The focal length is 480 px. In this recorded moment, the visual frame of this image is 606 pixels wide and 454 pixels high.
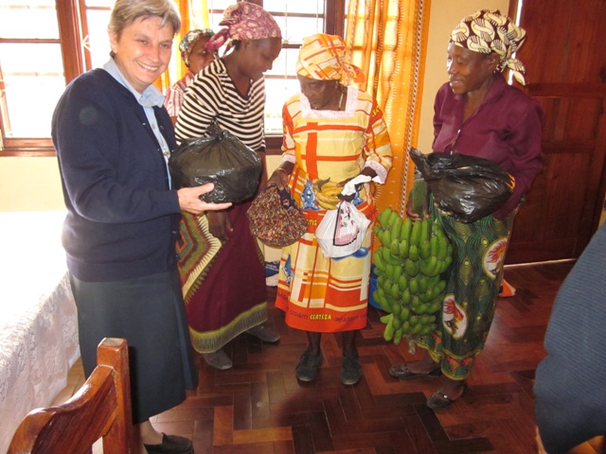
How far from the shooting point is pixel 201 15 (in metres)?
3.04

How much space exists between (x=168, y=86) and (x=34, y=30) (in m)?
1.08

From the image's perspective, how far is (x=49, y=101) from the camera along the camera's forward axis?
3.43 meters

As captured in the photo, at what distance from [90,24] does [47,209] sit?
1.33m

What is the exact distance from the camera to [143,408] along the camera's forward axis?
1.65m

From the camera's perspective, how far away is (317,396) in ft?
7.86

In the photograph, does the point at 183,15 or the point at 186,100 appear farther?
the point at 183,15

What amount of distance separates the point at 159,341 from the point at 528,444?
1.67 meters

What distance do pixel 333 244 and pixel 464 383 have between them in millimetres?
1009

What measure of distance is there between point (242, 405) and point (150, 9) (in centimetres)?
179

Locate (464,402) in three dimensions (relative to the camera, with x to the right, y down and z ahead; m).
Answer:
(0.80, 0.88, 2.37)

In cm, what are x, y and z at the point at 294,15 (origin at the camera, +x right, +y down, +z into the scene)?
(-7, -154, 347)

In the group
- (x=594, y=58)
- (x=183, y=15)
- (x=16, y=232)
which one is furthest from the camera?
(x=594, y=58)

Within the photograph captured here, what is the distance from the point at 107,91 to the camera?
1369 millimetres

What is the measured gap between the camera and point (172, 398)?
5.68ft

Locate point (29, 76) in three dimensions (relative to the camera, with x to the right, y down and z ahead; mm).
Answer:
(-1922, -1063, 3352)

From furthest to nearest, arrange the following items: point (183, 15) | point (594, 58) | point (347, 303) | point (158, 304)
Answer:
point (594, 58) > point (183, 15) > point (347, 303) > point (158, 304)

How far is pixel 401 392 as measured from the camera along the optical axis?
95.5 inches

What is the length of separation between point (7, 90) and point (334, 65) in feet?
8.46

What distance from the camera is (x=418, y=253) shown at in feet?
6.83

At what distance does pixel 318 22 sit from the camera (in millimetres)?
3521

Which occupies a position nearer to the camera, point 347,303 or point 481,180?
point 481,180

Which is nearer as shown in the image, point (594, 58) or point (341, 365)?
point (341, 365)
